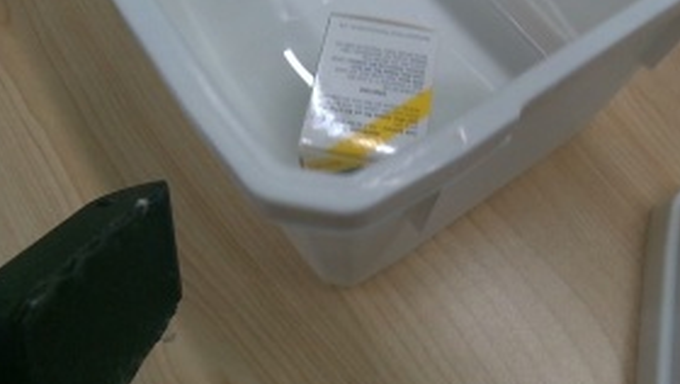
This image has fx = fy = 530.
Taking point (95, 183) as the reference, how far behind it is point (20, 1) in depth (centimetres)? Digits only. 4.0
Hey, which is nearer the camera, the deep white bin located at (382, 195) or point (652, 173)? deep white bin located at (382, 195)
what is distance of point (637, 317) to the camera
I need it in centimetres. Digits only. 21.2
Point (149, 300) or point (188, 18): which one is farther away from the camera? point (188, 18)
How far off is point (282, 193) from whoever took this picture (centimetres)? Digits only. 9.6
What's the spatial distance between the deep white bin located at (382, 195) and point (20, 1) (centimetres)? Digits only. 27.4
